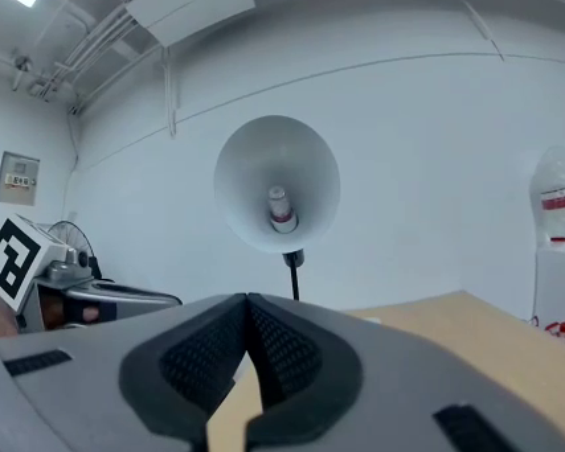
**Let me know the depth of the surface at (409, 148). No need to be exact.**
Estimated at 95 centimetres.

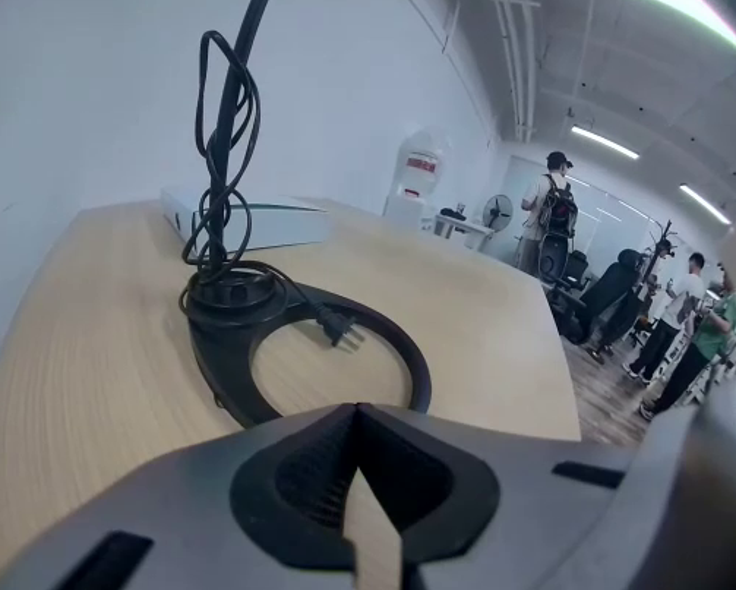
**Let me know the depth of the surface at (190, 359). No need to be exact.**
Estimated at 12 centimetres.

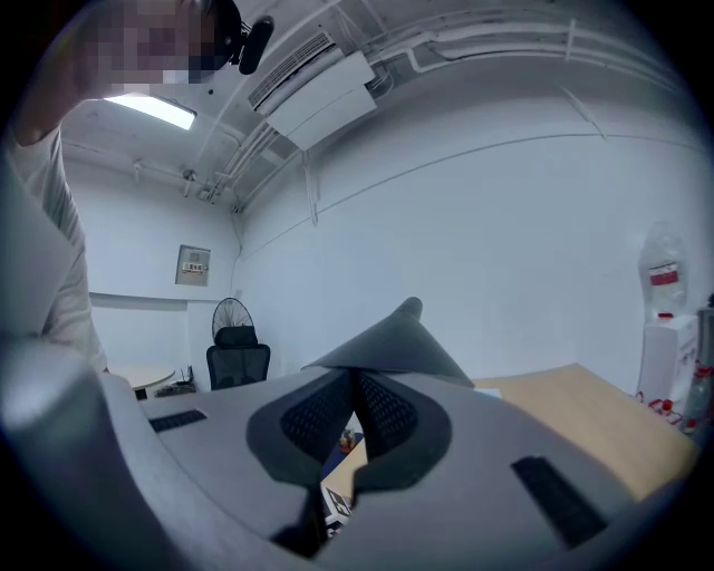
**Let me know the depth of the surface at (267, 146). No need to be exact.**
Estimated at 153 centimetres.

